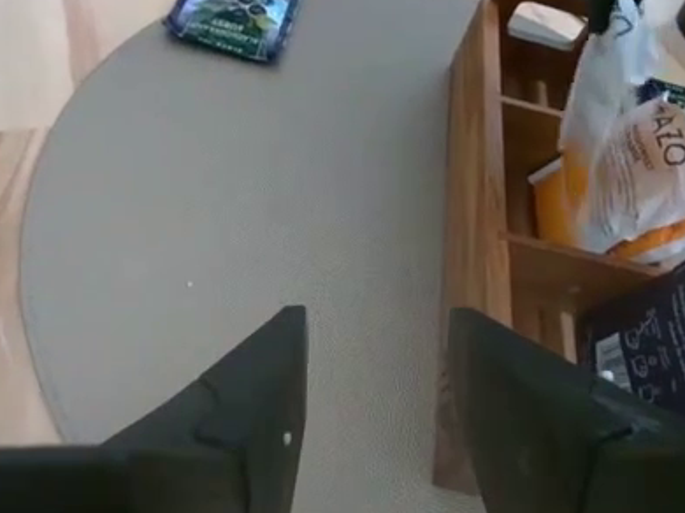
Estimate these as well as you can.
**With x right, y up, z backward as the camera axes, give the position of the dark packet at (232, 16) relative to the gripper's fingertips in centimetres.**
(-6.6, 13.9, -20.7)

